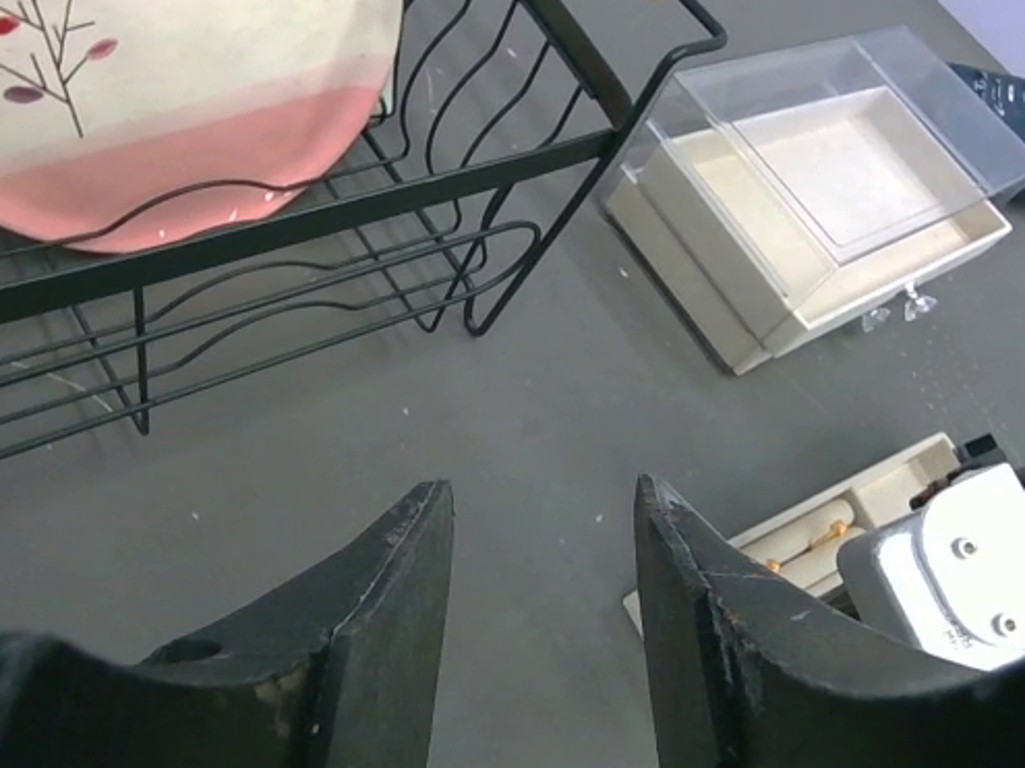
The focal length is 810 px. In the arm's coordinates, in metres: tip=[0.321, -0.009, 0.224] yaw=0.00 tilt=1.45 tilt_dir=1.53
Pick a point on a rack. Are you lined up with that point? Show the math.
Rack: pixel (7, 344)
Spot straight below the gripper: (387, 721)
Error right in the picture ≈ -0.177 m
Error up in the picture ≈ 0.135 m
Picture right, in the arm's axes = (cos(yaw), sin(yaw)) = (cos(0.00), sin(0.00)) = (1.000, 0.000)
Picture up, in the arm's axes = (-sin(yaw), cos(yaw)) = (0.000, 1.000)
Move = error right × picture right + error up × picture up = -0.177 × (1.000, 0.000) + 0.135 × (0.000, 1.000) = (-0.177, 0.135) m
New position = tip + move = (0.321, -0.009) + (-0.177, 0.135) = (0.144, 0.126) m
Length of the move = √((-0.177)² + 0.135²) = 0.223 m
Lined up (within 0.02 m)? 0.223 ≥ 0.02, so no
